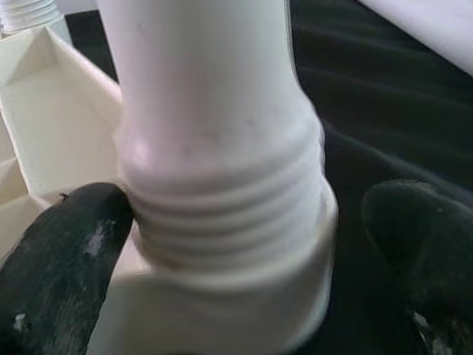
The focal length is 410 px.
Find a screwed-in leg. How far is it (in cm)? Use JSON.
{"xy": [197, 76], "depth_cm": 7.0}
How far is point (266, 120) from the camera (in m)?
0.076
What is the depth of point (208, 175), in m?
0.076
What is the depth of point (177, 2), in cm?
6.8
